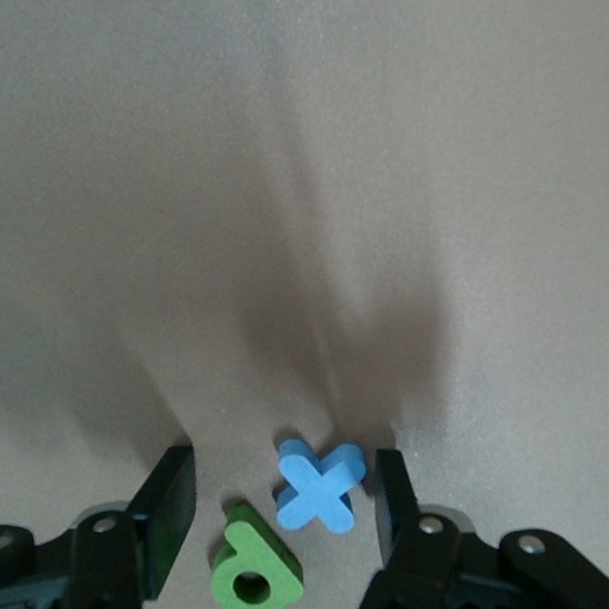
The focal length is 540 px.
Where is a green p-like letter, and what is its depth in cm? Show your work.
Pixel: (256, 574)
Edge pixels: (214, 596), (280, 541)
Size in pixels = sqrt((280 - 214)^2 + (596 - 541)^2) = 86 px
Actual size ≈ 2.4 cm
Depth = focal length * actual size / size in pixels = 540 * 2.4 / 86 = 15.1 cm
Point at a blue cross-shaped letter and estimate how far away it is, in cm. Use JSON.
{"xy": [319, 488], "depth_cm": 14.6}
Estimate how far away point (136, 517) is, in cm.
11.9
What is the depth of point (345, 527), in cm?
14.8
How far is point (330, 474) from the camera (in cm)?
14.5
